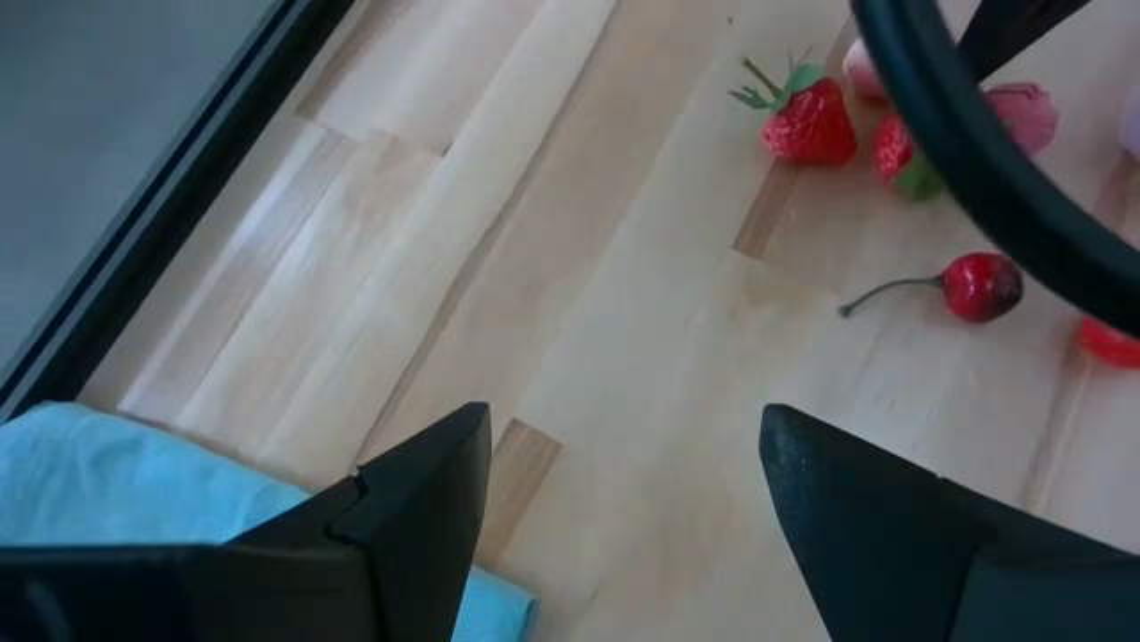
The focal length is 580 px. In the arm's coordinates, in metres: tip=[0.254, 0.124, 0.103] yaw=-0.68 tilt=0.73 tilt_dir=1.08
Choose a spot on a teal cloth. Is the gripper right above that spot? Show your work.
Teal cloth: at (125, 491)
Where the gripper would land: (654, 483)
Error right in the image ≈ -0.211 m
Error up in the image ≈ 0.000 m
Image right, in the arm's axes = (cos(yaw), sin(yaw)) = (cos(-0.68), sin(-0.68)) = (0.778, -0.629)
Image up, in the arm's axes = (-sin(yaw), cos(yaw)) = (0.629, 0.778)
Move = error right × image right + error up × image up = -0.211 × (0.778, -0.629) + 0.000 × (0.629, 0.778) = (-0.164, 0.133) m
New position = tip + move = (0.254, 0.124) + (-0.164, 0.133) = (0.090, 0.257) m
Length of the move = √((-0.164)² + 0.133²) = 0.211 m
Lined up (within 0.02 m)? 0.211 ≥ 0.02, so no
